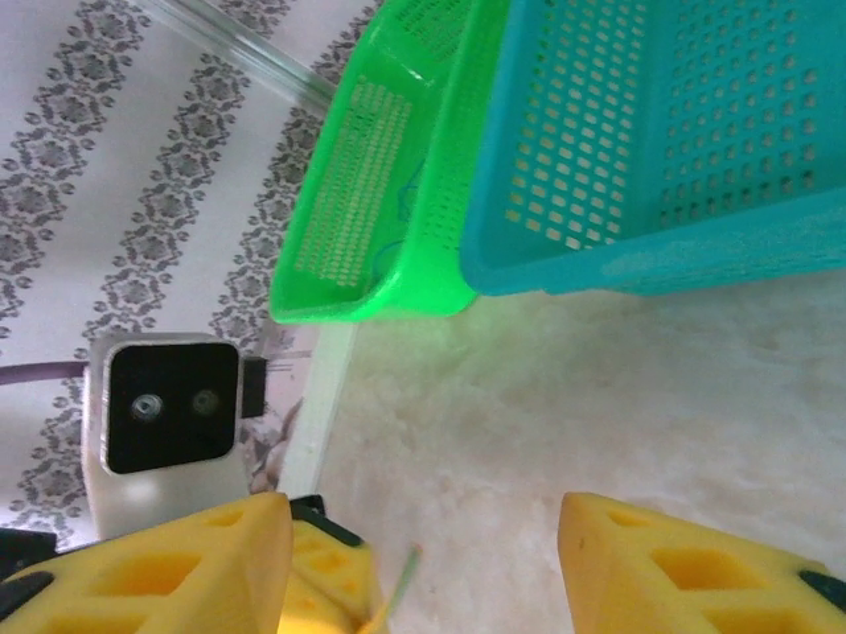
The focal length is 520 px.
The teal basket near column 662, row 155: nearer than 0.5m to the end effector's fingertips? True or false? true
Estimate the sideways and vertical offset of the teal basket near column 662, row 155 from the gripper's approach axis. right by 0.145m / up by 0.028m
